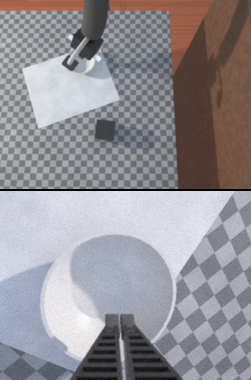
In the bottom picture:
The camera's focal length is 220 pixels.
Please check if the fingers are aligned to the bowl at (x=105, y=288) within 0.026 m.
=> yes
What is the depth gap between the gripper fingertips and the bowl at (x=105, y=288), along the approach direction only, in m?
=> Approx. 0.052 m.
